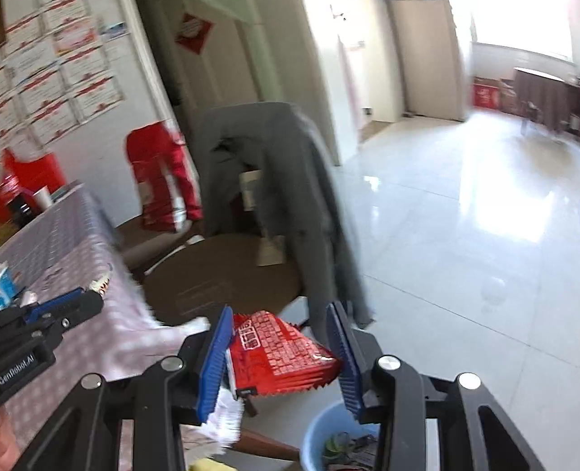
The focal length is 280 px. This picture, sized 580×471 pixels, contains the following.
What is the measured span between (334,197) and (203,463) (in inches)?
21.06

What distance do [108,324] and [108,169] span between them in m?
1.38

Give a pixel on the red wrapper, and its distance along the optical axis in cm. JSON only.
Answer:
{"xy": [280, 352], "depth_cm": 9.9}

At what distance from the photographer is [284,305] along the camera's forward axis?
2.083ft

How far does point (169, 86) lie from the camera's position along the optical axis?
2.22m

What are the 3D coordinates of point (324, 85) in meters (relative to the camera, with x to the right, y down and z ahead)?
(0.247, -1.048, 1.730)

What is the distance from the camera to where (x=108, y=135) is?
3.954 feet

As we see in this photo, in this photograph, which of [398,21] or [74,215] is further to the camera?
[398,21]

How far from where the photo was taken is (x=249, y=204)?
670 millimetres

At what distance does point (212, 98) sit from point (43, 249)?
2106 millimetres

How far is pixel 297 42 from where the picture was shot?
1600 mm

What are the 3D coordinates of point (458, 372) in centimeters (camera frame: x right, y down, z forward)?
(56.6, 44.6, 71.3)

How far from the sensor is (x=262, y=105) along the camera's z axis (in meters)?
0.57

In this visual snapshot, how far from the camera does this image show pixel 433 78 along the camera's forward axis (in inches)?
94.13

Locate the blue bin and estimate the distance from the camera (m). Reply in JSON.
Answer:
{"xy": [338, 453], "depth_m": 0.582}

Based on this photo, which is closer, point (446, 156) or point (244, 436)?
point (244, 436)

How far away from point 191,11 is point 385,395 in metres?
2.59

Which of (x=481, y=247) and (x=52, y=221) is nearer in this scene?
(x=52, y=221)

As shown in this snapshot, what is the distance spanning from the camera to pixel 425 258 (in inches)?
45.48
